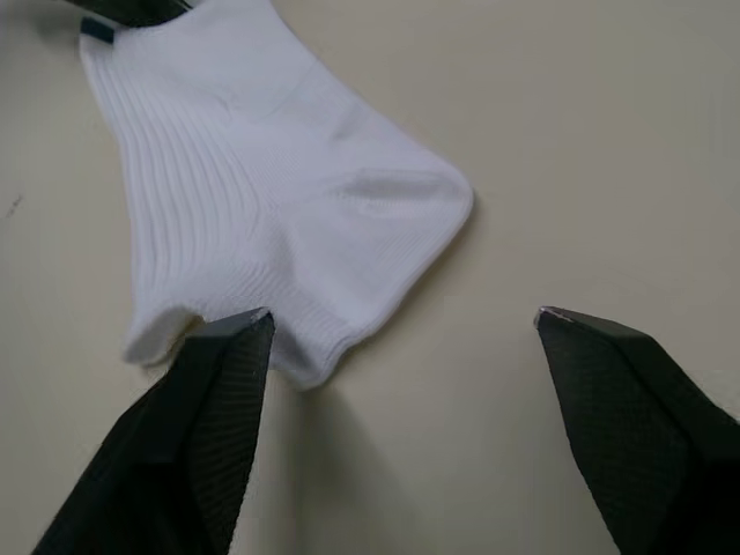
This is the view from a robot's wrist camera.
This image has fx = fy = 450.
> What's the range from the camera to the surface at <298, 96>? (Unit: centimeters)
16.0
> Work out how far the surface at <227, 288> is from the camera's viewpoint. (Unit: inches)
4.7
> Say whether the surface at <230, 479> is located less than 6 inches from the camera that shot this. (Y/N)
Y
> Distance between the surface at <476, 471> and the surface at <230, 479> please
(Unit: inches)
2.0
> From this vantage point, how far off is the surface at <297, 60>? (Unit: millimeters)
169
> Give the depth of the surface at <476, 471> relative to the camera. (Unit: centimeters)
9.3
